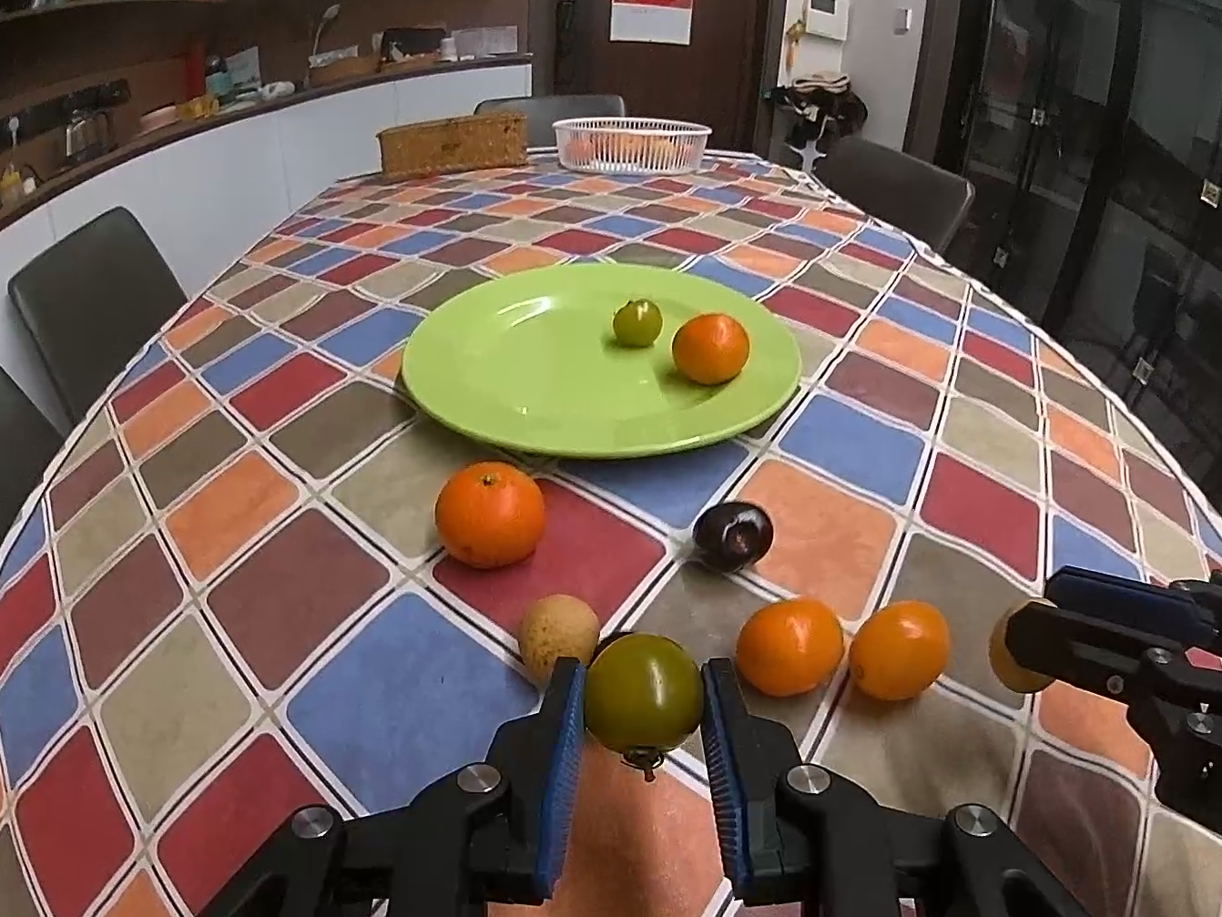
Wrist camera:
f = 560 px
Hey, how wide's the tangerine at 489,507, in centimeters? ~4.0 centimeters
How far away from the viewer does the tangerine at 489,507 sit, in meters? ~0.187 meters
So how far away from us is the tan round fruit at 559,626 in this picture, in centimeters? ~16.4 centimeters
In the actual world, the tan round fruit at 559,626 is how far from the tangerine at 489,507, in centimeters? ~5.1 centimeters
